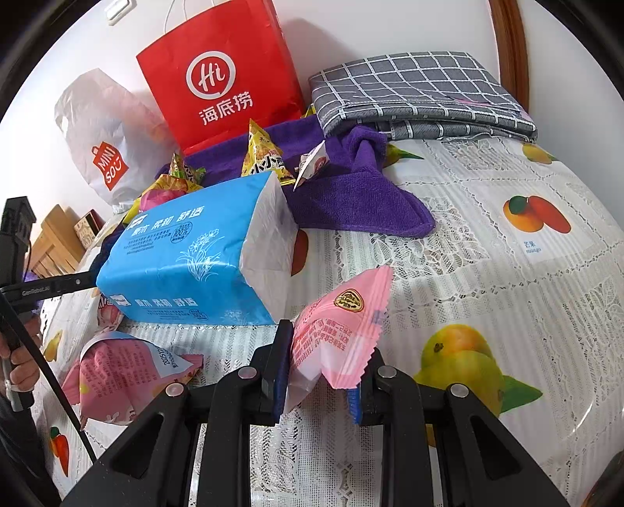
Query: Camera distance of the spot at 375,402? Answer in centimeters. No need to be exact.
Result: About 7 centimeters.
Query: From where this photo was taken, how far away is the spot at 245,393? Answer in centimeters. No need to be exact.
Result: About 7 centimeters.
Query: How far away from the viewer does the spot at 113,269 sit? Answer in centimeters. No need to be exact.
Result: About 13 centimeters.
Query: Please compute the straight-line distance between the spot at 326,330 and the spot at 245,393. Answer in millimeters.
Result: About 35 millimeters.
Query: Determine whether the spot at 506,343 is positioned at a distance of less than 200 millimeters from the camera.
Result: Yes.
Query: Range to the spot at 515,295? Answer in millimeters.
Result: About 109 millimeters.
